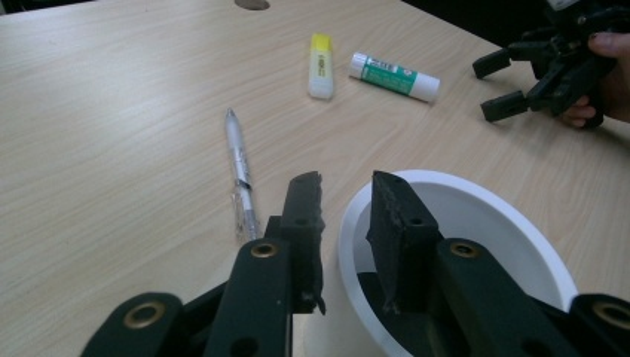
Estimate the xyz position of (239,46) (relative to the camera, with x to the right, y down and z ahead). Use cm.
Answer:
(-8.6, -15.1, 36.9)

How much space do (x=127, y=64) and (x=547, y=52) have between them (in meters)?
0.443

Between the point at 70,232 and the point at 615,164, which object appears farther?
the point at 615,164

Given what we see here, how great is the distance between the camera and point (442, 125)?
0.335m

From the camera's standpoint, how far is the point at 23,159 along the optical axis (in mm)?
223

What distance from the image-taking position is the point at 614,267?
250mm

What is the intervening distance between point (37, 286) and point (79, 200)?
58mm

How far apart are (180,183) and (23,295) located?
103 mm

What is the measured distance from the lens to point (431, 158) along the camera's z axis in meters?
0.296

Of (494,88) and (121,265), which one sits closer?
(121,265)

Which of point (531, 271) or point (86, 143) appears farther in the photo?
point (86, 143)

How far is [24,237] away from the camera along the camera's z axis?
0.619 feet

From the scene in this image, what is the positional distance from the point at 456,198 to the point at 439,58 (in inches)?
13.97

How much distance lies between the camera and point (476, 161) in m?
0.306

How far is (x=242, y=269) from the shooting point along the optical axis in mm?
66

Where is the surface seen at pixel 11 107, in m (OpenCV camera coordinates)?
(-0.240, -0.056, 0.253)

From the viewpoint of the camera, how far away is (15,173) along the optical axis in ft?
0.706

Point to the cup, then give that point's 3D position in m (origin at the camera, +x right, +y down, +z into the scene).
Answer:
[502, 243], at (0.078, 0.027, 0.133)
